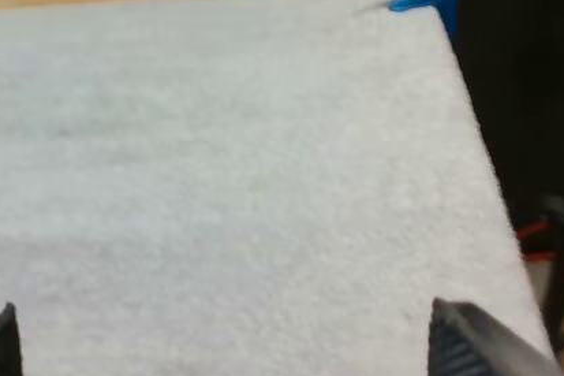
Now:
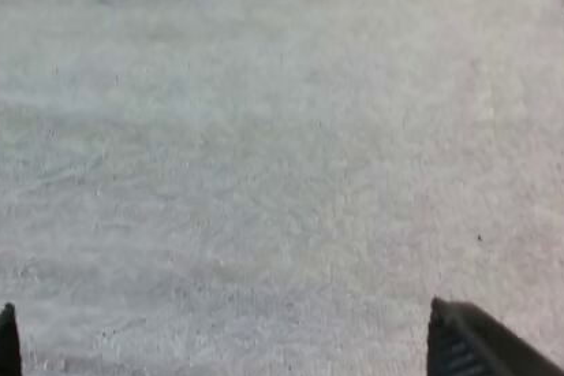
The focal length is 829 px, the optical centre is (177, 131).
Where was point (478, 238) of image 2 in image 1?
[406, 316]
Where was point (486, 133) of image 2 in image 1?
[407, 221]
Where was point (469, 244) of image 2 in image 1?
[398, 321]
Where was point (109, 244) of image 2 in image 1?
[83, 353]
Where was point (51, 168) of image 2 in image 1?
[26, 290]
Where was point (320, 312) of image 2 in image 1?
out of view
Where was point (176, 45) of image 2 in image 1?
[132, 167]
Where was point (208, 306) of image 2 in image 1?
out of view
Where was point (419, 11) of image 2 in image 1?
[342, 118]
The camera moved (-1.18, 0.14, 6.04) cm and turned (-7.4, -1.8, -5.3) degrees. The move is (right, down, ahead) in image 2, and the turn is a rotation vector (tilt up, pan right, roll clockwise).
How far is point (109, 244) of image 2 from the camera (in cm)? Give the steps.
Same point in image 1: (83, 353)
Lens distortion: small
Corrected for the turn = (83, 353) rotated by (7.4, 1.8, 5.3) degrees = (97, 233)
Parallax in x = 97 - 109 = -12 px
Pixels from centre = 97 - 177 = -80 px
Depth = (focal length * move right - pixels from centre * move ahead) / parallax = (829 * (-1.18) - (-80) * 6.04) / (-12) = (-978.22 - (-483.2)) / (-12) = -495.02 / (-12) = 41.3 cm
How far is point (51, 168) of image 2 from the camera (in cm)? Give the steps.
Same point in image 1: (26, 290)
Lens distortion: small
Corrected for the turn = (26, 290) rotated by (7.4, 1.8, 5.3) degrees = (46, 168)
Parallax in x = 46 - 51 = -5 px, too small to triangulate
Depth ~ 45.3 cm
